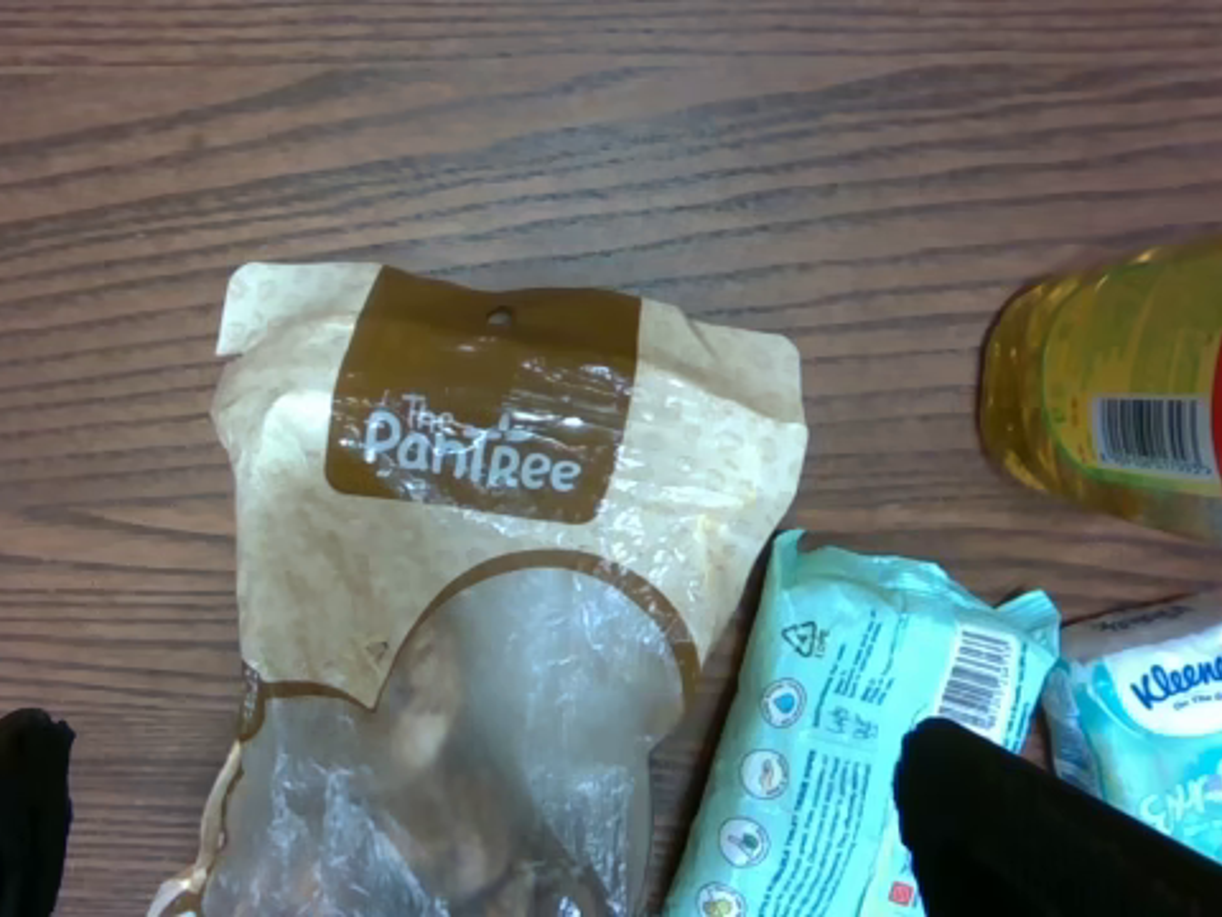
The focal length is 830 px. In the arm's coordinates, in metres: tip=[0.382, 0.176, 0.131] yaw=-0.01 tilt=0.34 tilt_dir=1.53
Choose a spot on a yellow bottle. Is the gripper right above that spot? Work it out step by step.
Yellow bottle: at (1162, 383)
Spot straight below the gripper: (501, 555)
Offset right in the image ~ 0.132 m
Offset up in the image ~ 0.044 m
Image right, in the arm's axes = (cos(yaw), sin(yaw)) = (cos(-0.01), sin(-0.01)) = (1.000, -0.010)
Image up, in the arm's axes = (-sin(yaw), cos(yaw)) = (0.010, 1.000)
Move = offset right * image right + offset up * image up = 0.132 * (1.000, -0.010) + 0.044 * (0.010, 1.000) = (0.132, 0.043) m
Target = tip + move = (0.382, 0.176) + (0.132, 0.043) = (0.514, 0.219) m
Length of the move = sqrt(0.132**2 + 0.043**2) = 0.139 m
Lined up (within 0.02 m)? 0.139 >= 0.02, so no
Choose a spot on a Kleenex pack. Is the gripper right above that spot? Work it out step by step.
Kleenex pack: at (1187, 727)
Spot straight below the gripper: (501, 555)
Offset right in the image ~ 0.171 m
Offset up in the image ~ -0.040 m
Image right, in the arm's axes = (cos(yaw), sin(yaw)) = (cos(-0.01), sin(-0.01)) = (1.000, -0.010)
Image up, in the arm's axes = (-sin(yaw), cos(yaw)) = (0.010, 1.000)
Move = offset right * image right + offset up * image up = 0.171 * (1.000, -0.010) + (-0.040) * (0.010, 1.000) = (0.171, -0.042) m
Target = tip + move = (0.382, 0.176) + (0.171, -0.042) = (0.553, 0.134) m
Length of the move = sqrt(0.171**2 + (-0.042)**2) = 0.176 m
Lined up (within 0.02 m)? 0.176 >= 0.02, so no
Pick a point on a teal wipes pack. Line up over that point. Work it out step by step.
Teal wipes pack: at (856, 739)
Spot straight below the gripper: (501, 555)
Offset right in the image ~ 0.092 m
Offset up in the image ~ -0.048 m
Image right, in the arm's axes = (cos(yaw), sin(yaw)) = (cos(-0.01), sin(-0.01)) = (1.000, -0.010)
Image up, in the arm's axes = (-sin(yaw), cos(yaw)) = (0.010, 1.000)
Move = offset right * image right + offset up * image up = 0.092 * (1.000, -0.010) + (-0.048) * (0.010, 1.000) = (0.092, -0.049) m
Target = tip + move = (0.382, 0.176) + (0.092, -0.049) = (0.474, 0.127) m
Length of the move = sqrt(0.092**2 + (-0.049)**2) = 0.104 m
Lined up already (within 0.02 m)? 0.104 >= 0.02, so no
